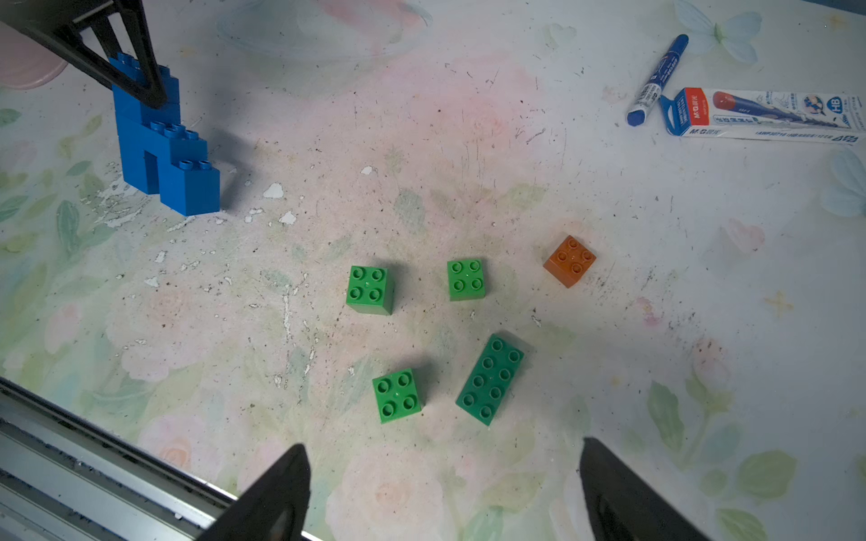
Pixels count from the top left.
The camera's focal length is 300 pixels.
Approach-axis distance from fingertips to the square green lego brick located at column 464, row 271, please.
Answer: 7.4 inches
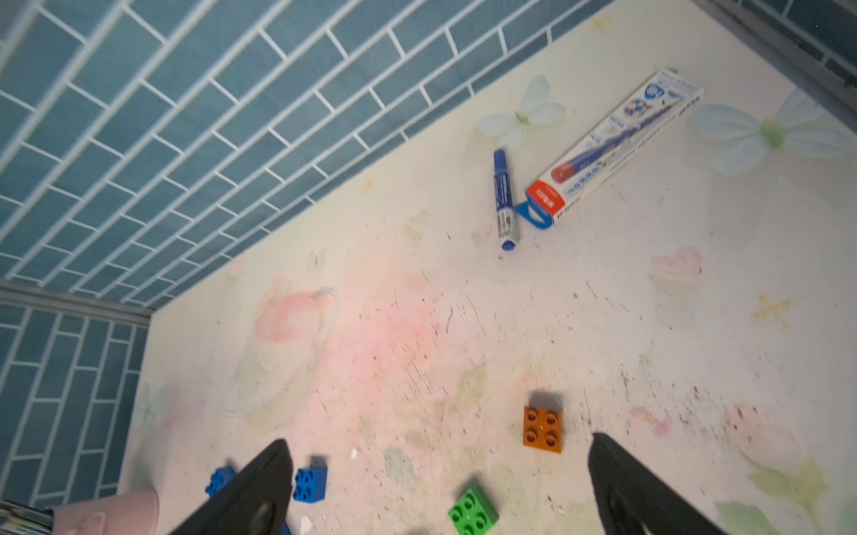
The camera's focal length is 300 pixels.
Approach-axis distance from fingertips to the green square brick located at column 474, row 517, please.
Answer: 3.5 inches
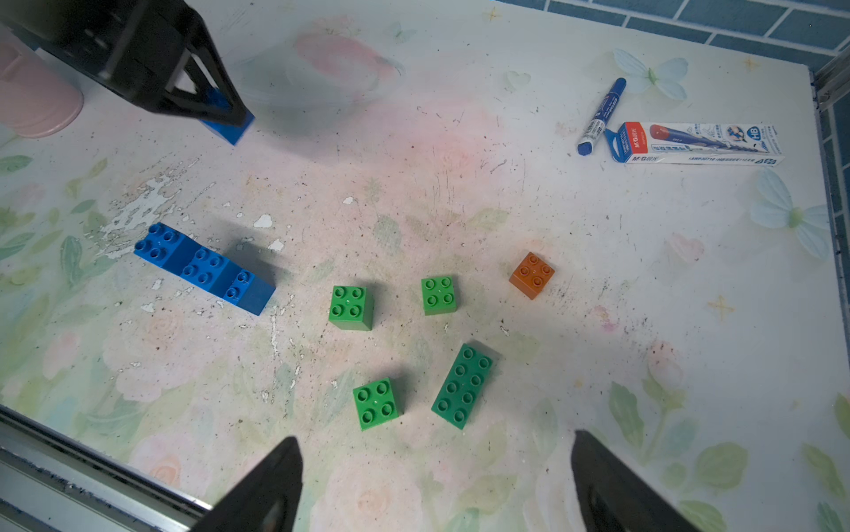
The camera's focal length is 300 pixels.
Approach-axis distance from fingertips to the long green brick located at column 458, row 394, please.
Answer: 5.1 inches
